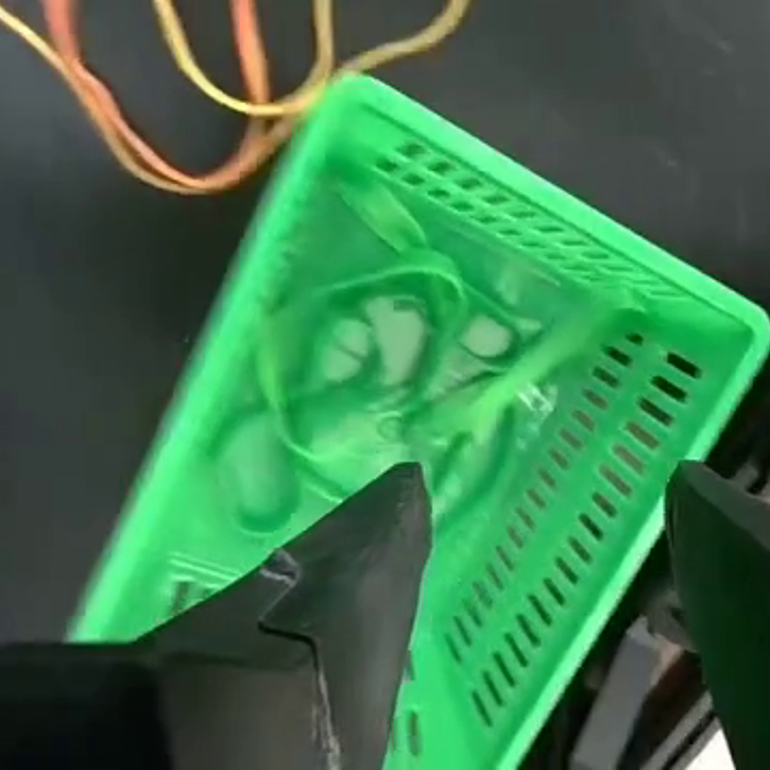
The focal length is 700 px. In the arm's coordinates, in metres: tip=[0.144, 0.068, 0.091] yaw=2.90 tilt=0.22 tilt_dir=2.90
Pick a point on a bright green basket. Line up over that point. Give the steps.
Bright green basket: pixel (452, 386)
Going straight down, the gripper lands at: (457, 331)
Error right in the image ≈ -0.001 m
Error up in the image ≈ -0.017 m
Image right, in the arm's axes = (cos(yaw), sin(yaw)) = (cos(2.90), sin(2.90)) = (-0.971, 0.239)
Image up, in the arm's axes = (-sin(yaw), cos(yaw)) = (-0.239, -0.971)
Move = error right * image right + error up * image up = -0.001 * (-0.971, 0.239) + (-0.017) * (-0.239, -0.971) = (0.005, 0.016) m
New position = tip + move = (0.144, 0.068) + (0.005, 0.016) = (0.149, 0.084) m
Distance to move = sqrt(0.005^2 + 0.016^2) = 0.017 m
Lined up before moving (within 0.02 m)? 0.017 < 0.02, so yes
